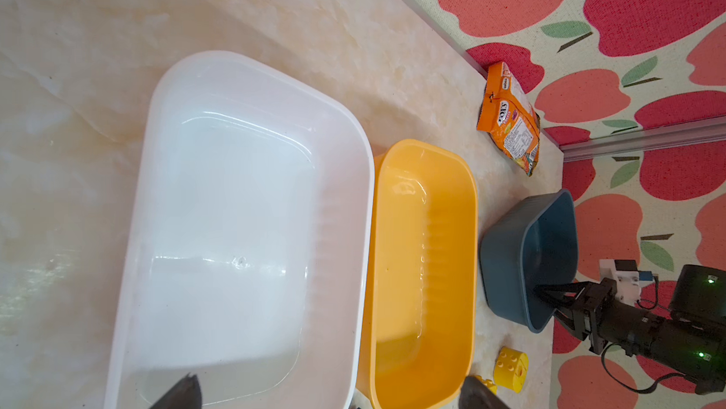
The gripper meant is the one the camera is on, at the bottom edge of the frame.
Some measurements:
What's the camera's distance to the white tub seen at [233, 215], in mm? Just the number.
241

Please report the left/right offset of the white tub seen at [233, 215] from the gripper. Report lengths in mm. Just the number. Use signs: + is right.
-76

